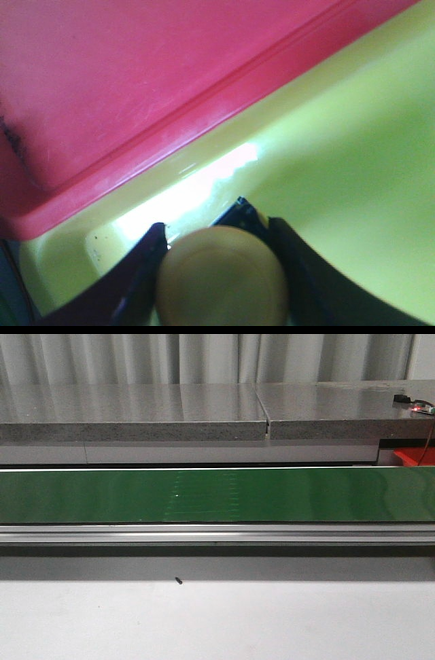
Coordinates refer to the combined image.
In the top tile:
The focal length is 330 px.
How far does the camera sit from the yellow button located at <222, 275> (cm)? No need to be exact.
9cm.
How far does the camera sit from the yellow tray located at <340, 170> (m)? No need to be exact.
0.18m.
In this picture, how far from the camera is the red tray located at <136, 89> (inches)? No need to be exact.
8in.
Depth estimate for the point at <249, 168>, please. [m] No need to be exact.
0.20m.
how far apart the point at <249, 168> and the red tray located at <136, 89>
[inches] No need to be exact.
3in.
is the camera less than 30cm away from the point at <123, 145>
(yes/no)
Yes.
